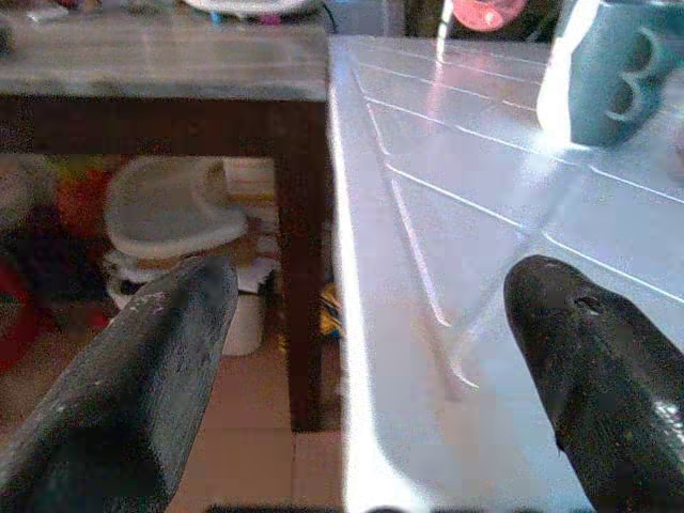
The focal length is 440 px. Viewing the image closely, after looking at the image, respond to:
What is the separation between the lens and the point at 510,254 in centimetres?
19.0

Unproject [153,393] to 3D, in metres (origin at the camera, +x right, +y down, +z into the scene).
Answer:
(-0.028, 0.020, 0.062)

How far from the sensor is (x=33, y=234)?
1.03m

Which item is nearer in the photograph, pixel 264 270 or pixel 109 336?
pixel 109 336

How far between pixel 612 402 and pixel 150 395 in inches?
2.70

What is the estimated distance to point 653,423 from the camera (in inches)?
2.27

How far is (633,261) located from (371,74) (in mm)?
356

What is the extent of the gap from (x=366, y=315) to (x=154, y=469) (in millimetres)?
97

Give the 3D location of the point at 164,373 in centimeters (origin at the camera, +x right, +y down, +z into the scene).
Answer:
(-2.8, 1.8, 6.5)

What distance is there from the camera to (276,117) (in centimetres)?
46.4

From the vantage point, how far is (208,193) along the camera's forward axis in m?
1.01

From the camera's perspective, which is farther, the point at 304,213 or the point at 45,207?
the point at 45,207

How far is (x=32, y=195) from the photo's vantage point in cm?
103.5

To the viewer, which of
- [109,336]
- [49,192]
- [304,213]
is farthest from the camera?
[49,192]

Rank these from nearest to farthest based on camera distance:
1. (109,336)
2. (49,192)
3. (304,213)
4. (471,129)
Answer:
(109,336) < (471,129) < (304,213) < (49,192)

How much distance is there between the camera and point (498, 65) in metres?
0.53

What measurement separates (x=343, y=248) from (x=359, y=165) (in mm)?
81

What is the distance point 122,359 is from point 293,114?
17.05 inches

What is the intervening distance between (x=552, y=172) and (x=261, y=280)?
0.69m

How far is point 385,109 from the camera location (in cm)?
36.5

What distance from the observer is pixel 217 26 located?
0.66 meters

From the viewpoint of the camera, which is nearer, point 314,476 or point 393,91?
point 393,91

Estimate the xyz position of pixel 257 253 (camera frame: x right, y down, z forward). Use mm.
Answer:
(-188, -5, 911)
